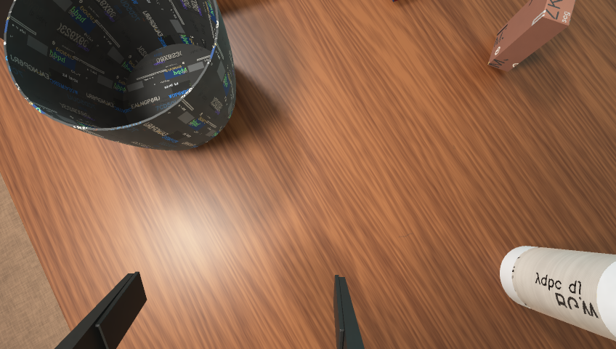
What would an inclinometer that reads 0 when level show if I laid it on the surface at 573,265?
90°.
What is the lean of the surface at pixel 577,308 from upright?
0°.
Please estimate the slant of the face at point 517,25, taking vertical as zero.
0°.
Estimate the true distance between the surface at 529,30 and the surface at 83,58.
13.1 inches.
